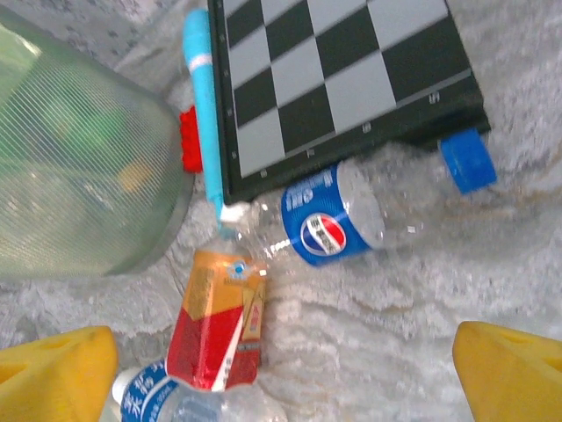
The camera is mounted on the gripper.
the checkerboard near <334, 79> observed depth (cm) = 22.5
line length the counter near <386, 325> to the red-labelled bottle near <215, 325> (cm) = 11.2
measured depth of the red-labelled bottle near <215, 325> (cm) = 22.9
the counter near <386, 325> depth estimate (cm) = 21.7
the point at <530, 308> z-depth (cm) = 17.6
deeper of the point at <111, 364> and the point at <514, 87> = point at <514, 87>
